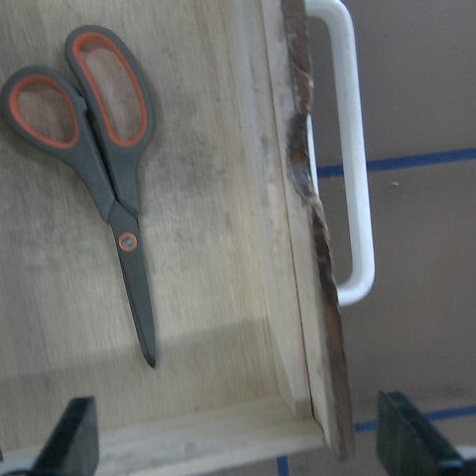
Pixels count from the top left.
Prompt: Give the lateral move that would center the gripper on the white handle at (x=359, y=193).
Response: Right 74 mm

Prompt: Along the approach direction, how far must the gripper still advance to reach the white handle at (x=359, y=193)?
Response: 98 mm

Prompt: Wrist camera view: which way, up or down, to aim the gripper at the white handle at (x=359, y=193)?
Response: Up

